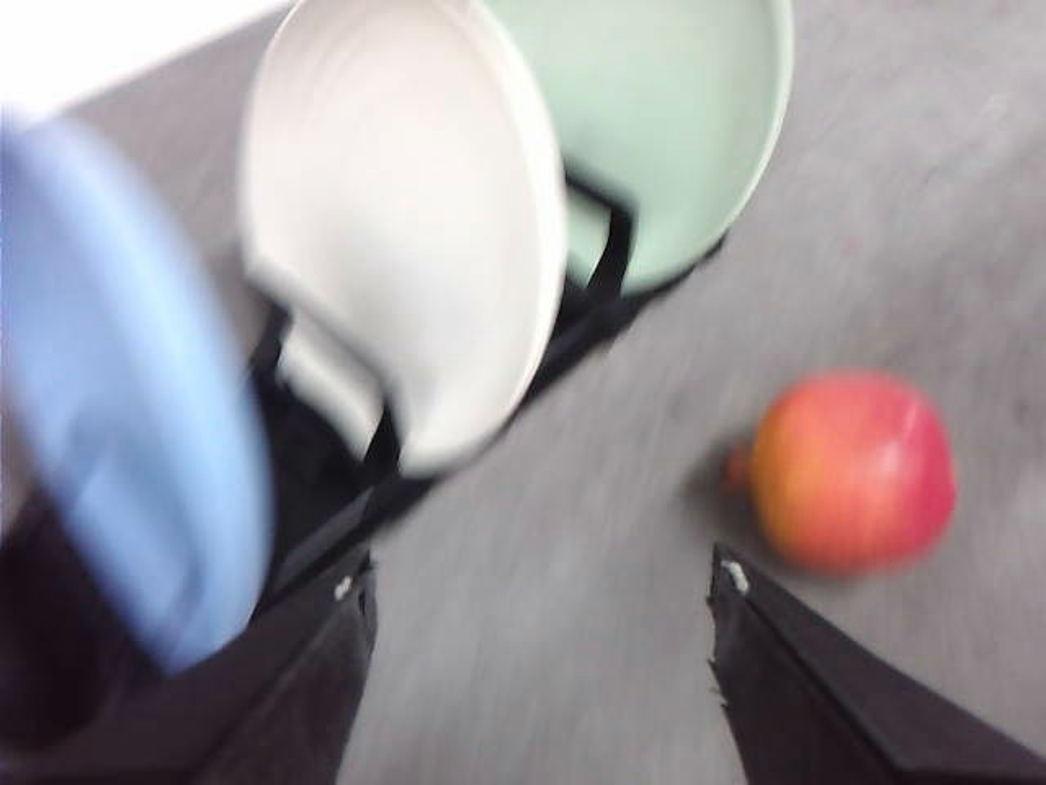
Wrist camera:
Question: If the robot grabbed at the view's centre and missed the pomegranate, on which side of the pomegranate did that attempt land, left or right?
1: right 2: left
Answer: 2: left

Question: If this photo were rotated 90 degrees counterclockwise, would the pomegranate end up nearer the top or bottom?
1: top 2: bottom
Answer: 1: top

